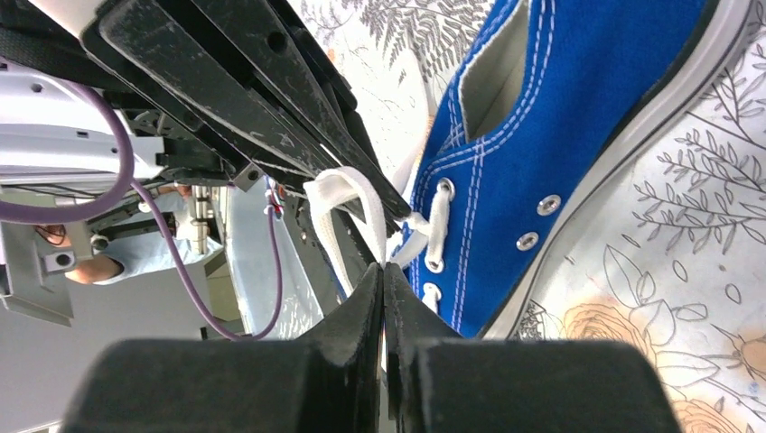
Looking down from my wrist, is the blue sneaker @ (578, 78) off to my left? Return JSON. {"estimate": false}
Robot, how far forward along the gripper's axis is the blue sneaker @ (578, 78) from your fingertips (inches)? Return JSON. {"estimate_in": 0.5}
